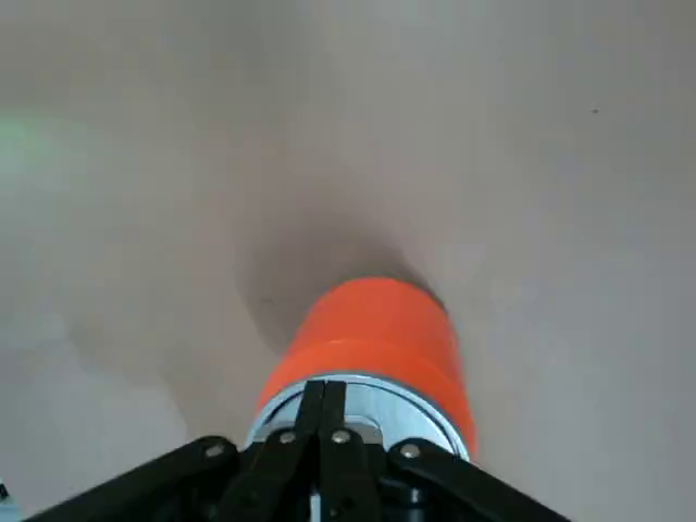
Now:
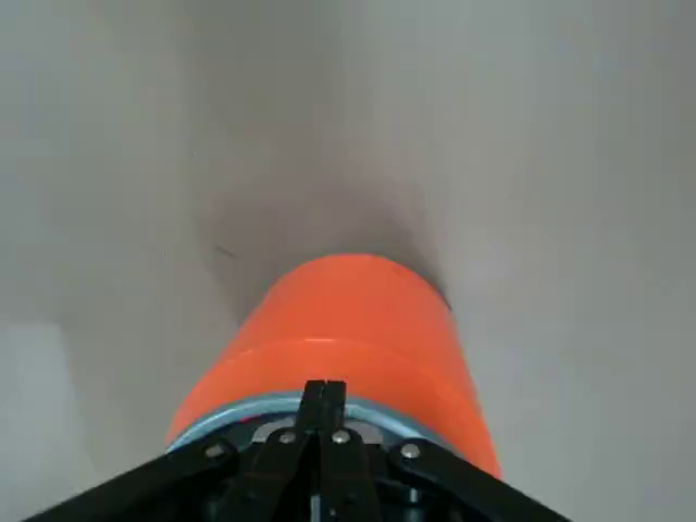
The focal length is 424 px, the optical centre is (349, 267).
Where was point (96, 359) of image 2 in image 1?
[189, 395]
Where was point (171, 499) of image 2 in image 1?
on the gripper
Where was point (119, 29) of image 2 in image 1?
[160, 165]
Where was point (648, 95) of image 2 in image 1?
[534, 113]
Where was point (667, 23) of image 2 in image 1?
[529, 63]
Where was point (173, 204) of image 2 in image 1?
[219, 272]
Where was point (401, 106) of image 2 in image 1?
[359, 166]
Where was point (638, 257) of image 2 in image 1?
[568, 229]
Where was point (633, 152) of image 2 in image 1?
[537, 155]
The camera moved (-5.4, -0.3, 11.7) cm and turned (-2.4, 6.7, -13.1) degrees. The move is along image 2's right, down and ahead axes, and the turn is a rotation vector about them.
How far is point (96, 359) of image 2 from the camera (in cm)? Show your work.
Same point in image 1: (189, 395)
Lens distortion: small
Without the rotation = (189, 395) rotated by (2.4, -6.7, 13.1) degrees = (107, 336)
Parallax in y = 336 − 359 = -23 px
Pixels from centre = 336 − 267 = 69 px
Depth = (focal length × move down − pixels from centre × move ahead) ÷ parallax = (424 × (-0.3) − 69 × 11.7) ÷ (-23) = (-127.2 − 807.3) ÷ (-23) = -934.5 ÷ (-23) = 40.6 cm
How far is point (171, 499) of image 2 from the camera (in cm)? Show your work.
Same point in image 1: it moves with the camera, so can't triangulate
Depth by eye ≈ 9.2 cm
